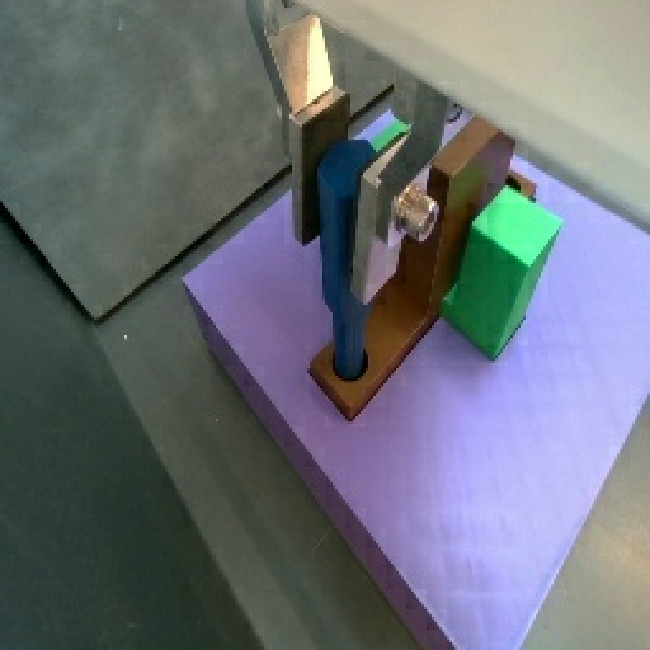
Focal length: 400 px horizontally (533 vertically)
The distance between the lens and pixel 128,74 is 321 mm.
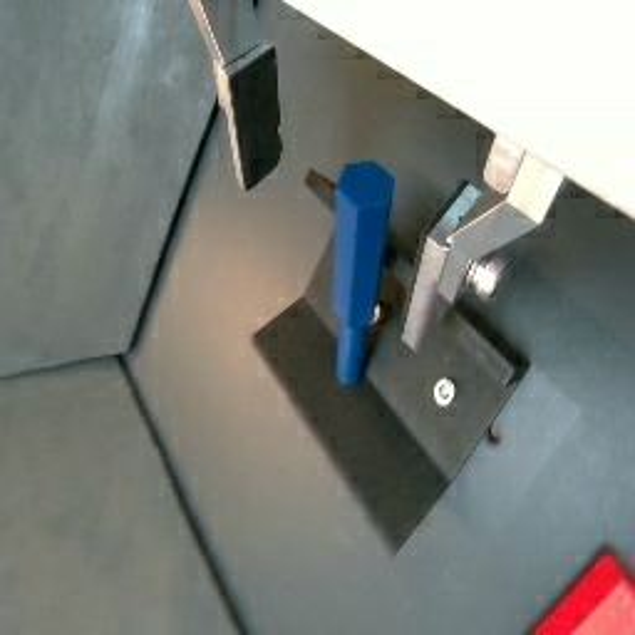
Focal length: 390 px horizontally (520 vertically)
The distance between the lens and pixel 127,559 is 300 mm.
